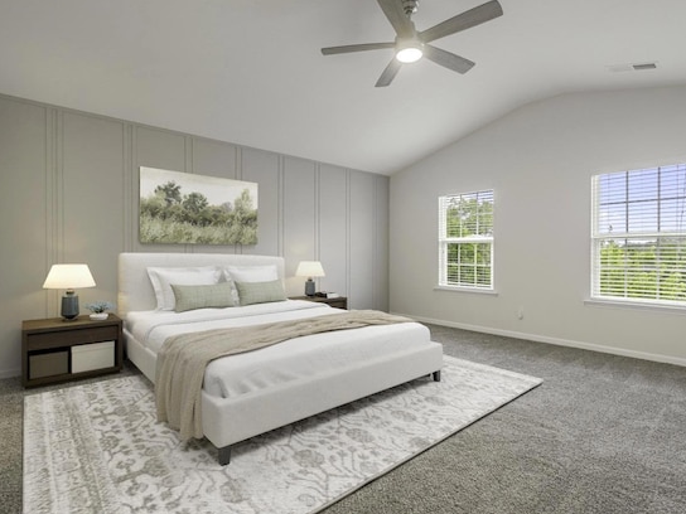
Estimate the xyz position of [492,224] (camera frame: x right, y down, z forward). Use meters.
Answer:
(2.23, -0.48, 5.59)

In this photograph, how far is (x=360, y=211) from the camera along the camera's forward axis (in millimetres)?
6564

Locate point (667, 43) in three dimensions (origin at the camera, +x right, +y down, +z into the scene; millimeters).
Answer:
(2808, -1847, 3207)

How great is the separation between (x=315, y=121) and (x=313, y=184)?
120 cm

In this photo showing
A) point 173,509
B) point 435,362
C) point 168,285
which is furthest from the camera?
point 168,285

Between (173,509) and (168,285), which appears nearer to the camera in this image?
(173,509)

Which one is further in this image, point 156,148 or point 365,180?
point 365,180

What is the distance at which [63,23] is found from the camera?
9.72 ft

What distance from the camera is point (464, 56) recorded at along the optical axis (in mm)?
3864

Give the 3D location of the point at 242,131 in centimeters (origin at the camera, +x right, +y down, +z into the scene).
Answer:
(-126, -158, 479)

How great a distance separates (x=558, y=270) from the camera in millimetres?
4872

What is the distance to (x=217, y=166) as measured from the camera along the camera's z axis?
492cm

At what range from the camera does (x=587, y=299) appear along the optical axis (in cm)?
463

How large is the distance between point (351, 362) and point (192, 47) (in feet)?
9.91

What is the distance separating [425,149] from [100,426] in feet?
17.8

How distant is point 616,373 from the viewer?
372 cm

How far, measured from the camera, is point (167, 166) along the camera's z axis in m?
4.52

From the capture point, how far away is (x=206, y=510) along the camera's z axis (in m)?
1.75

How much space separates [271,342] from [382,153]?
4210 mm

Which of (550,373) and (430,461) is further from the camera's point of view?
(550,373)

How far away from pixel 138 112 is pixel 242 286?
2178 millimetres

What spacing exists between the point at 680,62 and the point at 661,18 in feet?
2.84

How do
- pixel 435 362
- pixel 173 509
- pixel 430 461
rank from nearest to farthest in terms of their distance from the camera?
pixel 173 509
pixel 430 461
pixel 435 362
